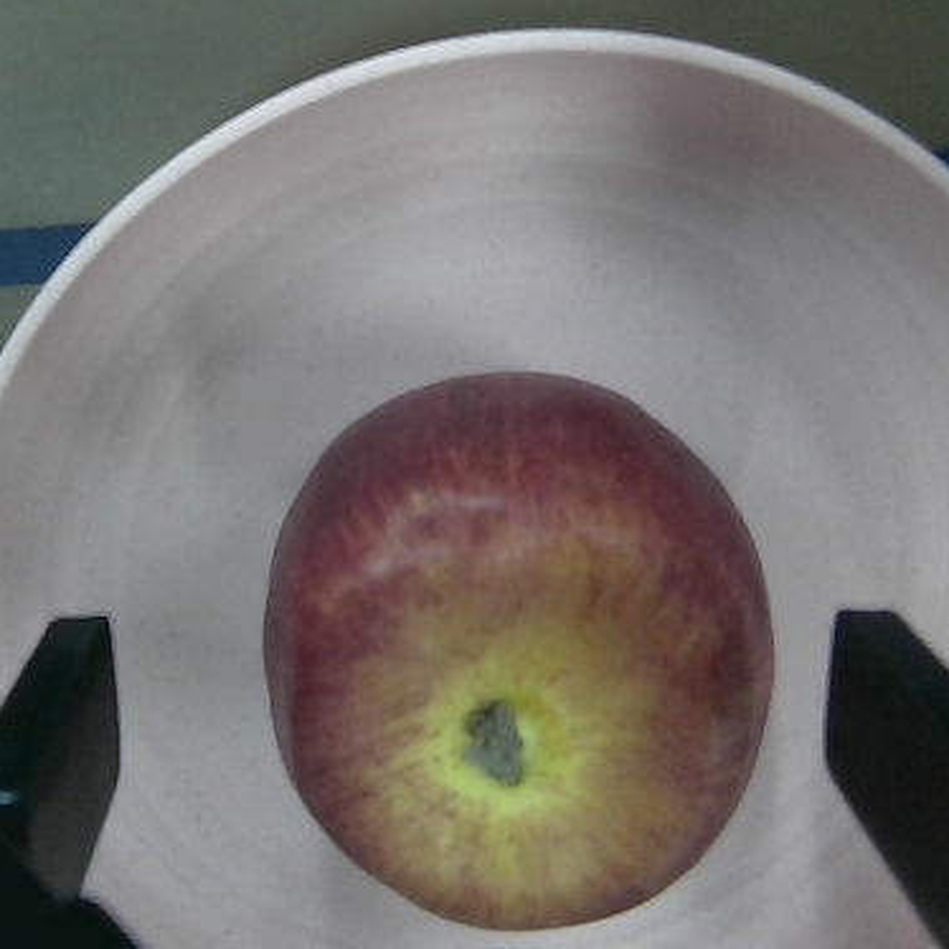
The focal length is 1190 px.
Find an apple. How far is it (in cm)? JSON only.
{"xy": [516, 678], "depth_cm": 14.9}
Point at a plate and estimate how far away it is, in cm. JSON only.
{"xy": [567, 183], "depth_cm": 19.6}
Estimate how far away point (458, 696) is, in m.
0.150
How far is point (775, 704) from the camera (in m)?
0.229
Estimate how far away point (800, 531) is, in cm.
21.9
